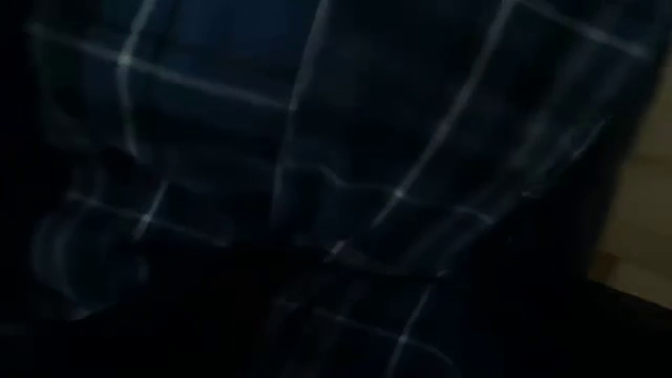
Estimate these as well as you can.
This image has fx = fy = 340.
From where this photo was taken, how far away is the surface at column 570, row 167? 3.8 inches
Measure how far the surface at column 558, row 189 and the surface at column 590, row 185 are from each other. 0.3 inches
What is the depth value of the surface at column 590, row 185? 3.7 inches
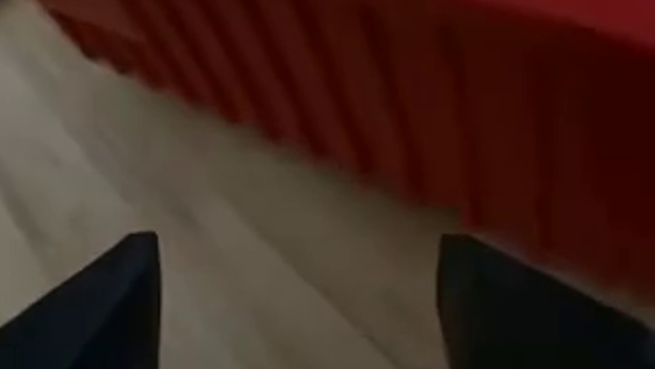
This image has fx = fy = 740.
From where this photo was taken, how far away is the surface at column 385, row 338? 16.1 inches
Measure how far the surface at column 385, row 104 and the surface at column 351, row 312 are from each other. 6.2 inches
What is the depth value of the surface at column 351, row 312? 16.6 inches
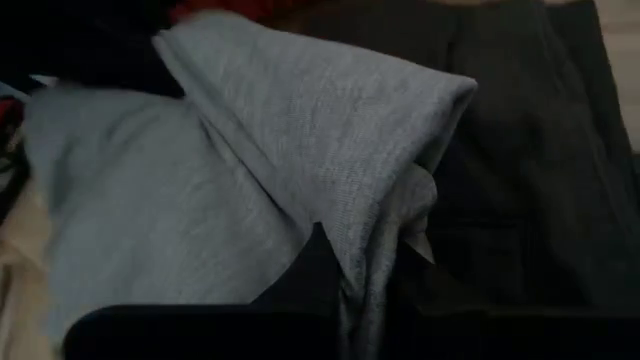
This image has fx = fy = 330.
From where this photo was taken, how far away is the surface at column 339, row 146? 3.9 inches
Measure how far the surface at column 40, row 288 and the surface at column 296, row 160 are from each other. 16.8 inches
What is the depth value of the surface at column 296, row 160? 4.4 inches
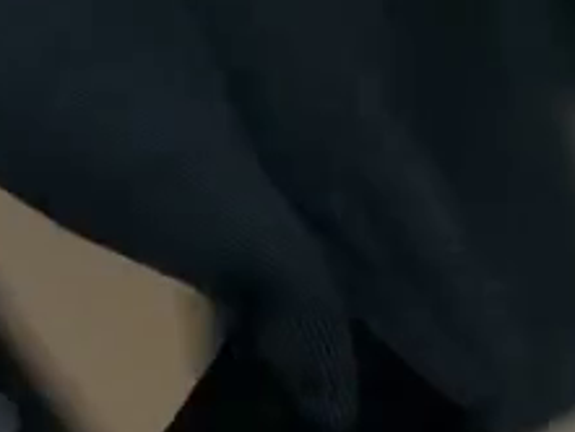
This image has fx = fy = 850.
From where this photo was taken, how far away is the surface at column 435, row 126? 10.2 inches
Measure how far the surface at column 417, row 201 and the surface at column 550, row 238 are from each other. 1.8 inches
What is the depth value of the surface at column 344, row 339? 3.8 inches
